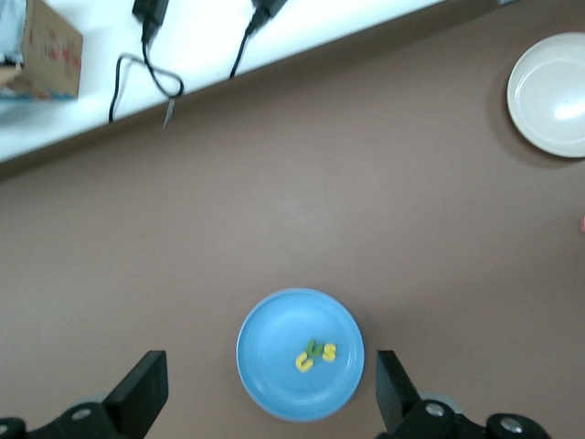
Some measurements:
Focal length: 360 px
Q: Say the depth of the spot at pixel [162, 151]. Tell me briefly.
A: Maybe 61.3 centimeters.
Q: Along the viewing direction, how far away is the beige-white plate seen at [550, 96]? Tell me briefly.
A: Estimated at 56.6 centimeters.
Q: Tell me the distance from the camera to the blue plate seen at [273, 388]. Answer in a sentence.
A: The camera is 55.6 centimeters from the blue plate seen at [273, 388].
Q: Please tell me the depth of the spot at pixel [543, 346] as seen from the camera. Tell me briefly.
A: Close to 53.7 centimeters.
